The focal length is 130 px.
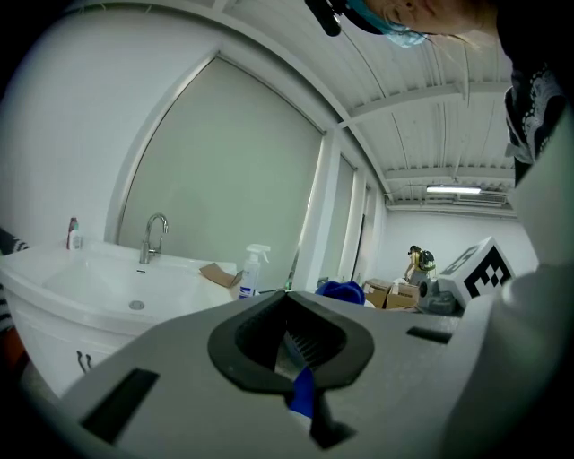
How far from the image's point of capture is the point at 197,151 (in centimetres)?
78.9

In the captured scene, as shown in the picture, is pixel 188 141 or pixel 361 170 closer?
pixel 188 141

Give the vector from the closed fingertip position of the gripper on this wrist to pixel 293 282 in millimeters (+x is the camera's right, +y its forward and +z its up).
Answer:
(74, 1399, -591)

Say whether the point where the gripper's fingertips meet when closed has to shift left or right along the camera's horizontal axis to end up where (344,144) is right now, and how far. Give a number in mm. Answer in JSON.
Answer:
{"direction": "right", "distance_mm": 909}

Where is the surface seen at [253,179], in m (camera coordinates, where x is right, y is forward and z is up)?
(-0.285, 1.106, 0.413)

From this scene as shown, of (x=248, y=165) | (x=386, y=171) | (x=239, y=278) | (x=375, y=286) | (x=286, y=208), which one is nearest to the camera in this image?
(x=239, y=278)

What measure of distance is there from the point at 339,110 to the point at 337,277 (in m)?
2.54

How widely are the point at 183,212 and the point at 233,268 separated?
511mm

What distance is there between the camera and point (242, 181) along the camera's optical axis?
104.6 cm

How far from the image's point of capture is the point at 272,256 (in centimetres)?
131.9

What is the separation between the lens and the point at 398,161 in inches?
85.33

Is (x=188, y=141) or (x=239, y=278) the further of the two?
(x=188, y=141)

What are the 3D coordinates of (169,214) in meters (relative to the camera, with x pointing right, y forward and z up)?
(-0.773, 0.724, 0.086)

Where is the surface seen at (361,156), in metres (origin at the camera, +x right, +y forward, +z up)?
(1.386, 2.139, 1.318)

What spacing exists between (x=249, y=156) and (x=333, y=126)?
52.74 inches

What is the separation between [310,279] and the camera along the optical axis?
145.2 centimetres

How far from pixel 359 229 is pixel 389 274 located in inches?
86.42

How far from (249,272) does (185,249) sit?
66.6 cm

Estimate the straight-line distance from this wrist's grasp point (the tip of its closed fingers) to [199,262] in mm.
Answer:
803

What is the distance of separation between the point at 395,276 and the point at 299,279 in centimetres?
324.5

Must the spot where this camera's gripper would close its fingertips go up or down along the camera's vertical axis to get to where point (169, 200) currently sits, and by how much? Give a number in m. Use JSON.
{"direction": "up", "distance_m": 0.233}

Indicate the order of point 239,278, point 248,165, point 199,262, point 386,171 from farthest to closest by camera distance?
point 386,171 → point 248,165 → point 199,262 → point 239,278

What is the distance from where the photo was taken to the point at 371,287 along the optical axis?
2.29 m

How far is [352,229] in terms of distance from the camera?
2.23 metres

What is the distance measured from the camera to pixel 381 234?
3.24 metres

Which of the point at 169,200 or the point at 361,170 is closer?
the point at 169,200

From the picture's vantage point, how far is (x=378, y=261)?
3344mm
